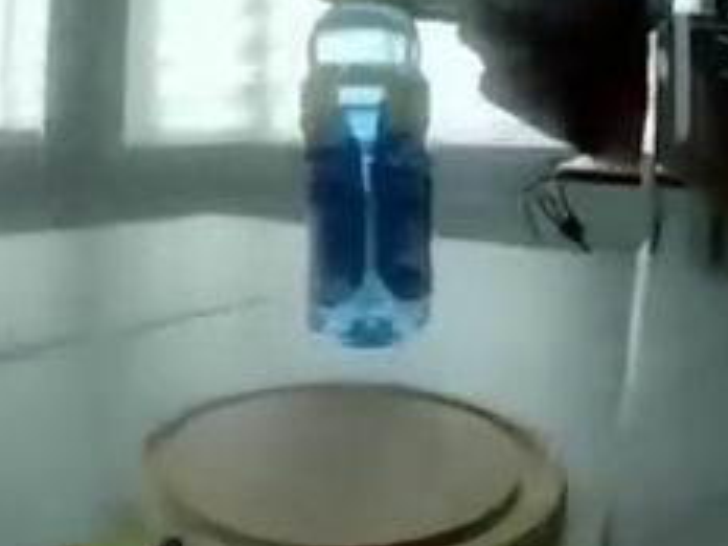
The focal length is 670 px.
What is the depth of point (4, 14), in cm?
294.5
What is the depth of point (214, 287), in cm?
65.6
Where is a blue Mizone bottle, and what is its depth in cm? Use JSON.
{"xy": [365, 101], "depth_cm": 33.4}
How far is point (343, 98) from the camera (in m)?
0.34
